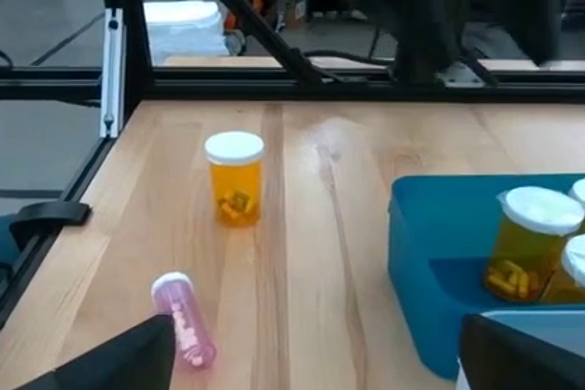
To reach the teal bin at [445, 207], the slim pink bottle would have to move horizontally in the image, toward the right.
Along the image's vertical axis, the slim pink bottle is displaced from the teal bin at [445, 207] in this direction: down.
